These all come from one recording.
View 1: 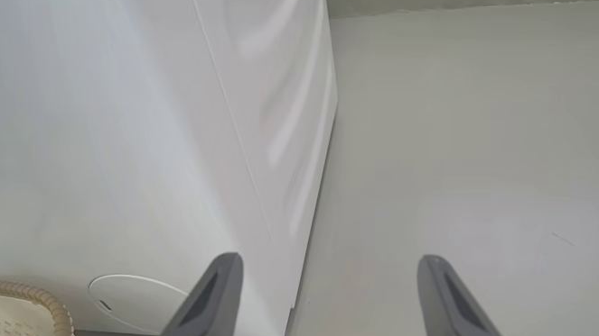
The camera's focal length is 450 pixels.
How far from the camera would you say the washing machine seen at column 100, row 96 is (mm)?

240 mm

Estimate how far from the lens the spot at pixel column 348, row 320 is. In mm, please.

439 mm

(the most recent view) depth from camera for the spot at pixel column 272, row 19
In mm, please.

395 mm

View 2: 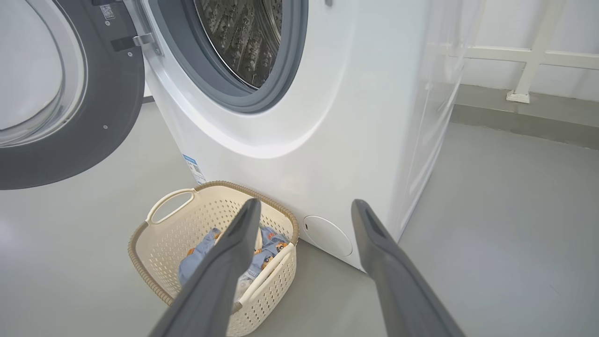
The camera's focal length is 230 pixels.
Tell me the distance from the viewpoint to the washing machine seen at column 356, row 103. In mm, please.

249 mm

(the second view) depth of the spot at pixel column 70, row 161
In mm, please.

441 mm

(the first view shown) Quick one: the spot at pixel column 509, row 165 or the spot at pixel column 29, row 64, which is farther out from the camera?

The spot at pixel column 509, row 165

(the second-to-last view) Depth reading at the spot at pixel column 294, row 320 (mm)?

449 mm

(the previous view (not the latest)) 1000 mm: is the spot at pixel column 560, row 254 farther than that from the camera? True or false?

False

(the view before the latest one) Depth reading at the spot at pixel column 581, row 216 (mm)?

489 mm

